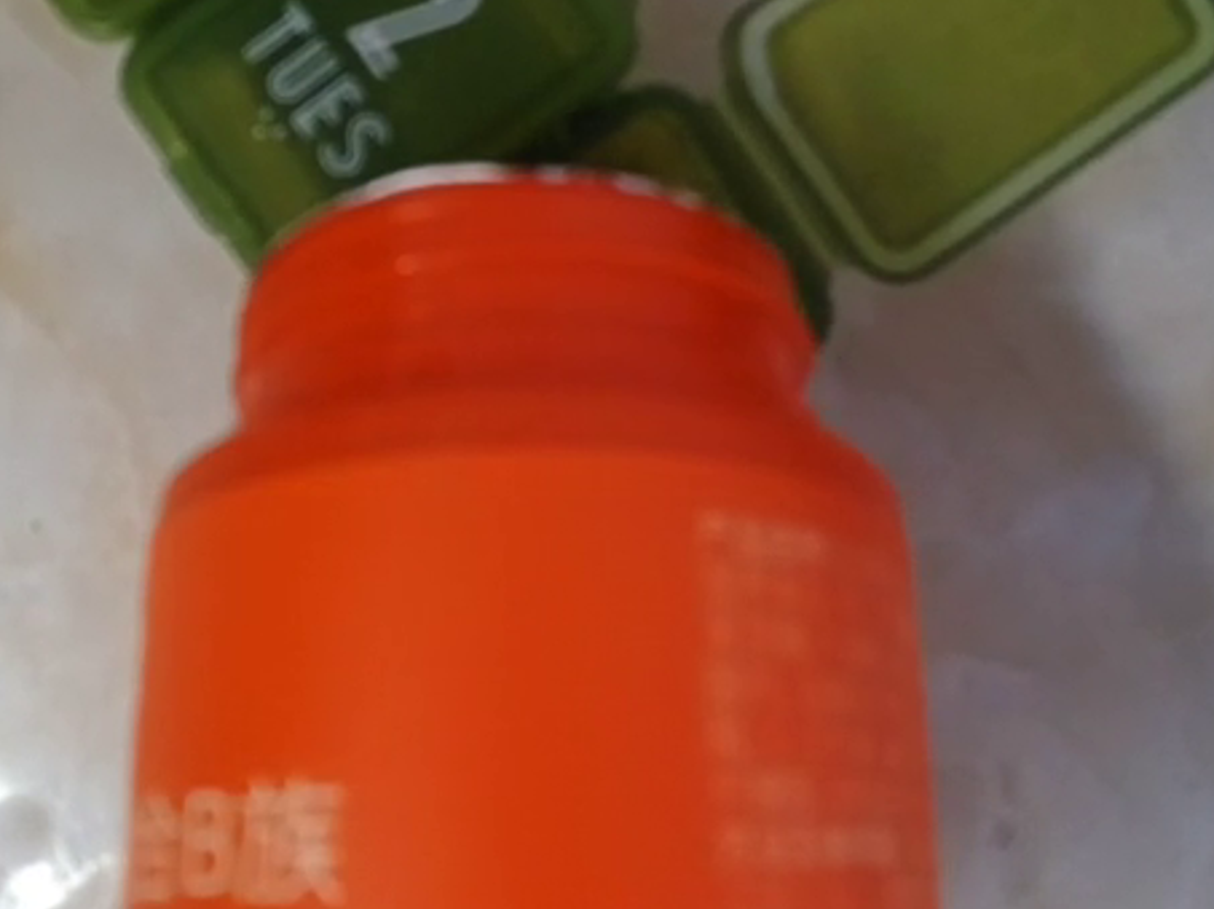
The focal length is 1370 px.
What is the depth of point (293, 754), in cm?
6.5
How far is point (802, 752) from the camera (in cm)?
6.6
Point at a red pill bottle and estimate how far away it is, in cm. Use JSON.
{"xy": [534, 639], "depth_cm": 6.5}
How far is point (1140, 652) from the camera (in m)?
0.142
